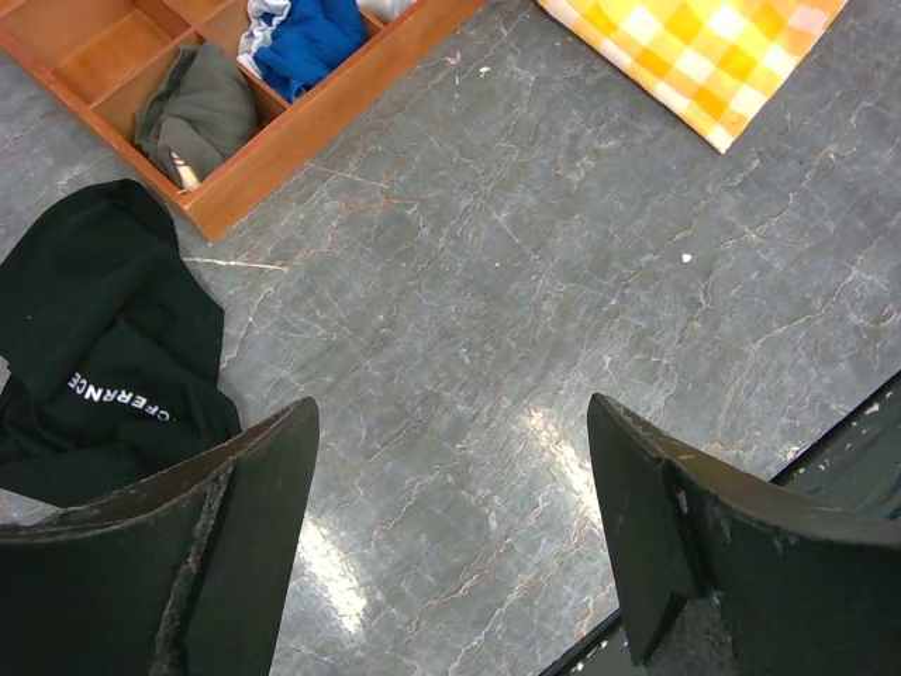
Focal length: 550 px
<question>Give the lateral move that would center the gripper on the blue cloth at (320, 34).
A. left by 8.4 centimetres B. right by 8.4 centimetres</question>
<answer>A</answer>
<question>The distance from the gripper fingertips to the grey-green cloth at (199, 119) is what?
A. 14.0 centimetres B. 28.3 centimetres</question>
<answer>B</answer>
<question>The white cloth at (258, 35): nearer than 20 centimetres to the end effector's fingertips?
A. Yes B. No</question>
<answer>B</answer>
